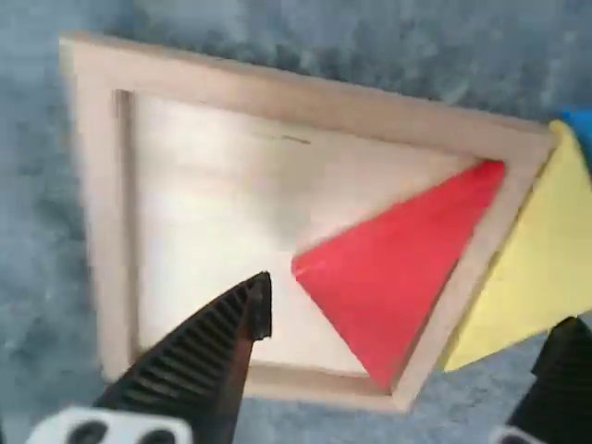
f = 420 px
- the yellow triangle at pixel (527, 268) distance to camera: 134 millimetres
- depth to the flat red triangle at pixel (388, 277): 135 millimetres
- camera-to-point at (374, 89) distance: 106 millimetres
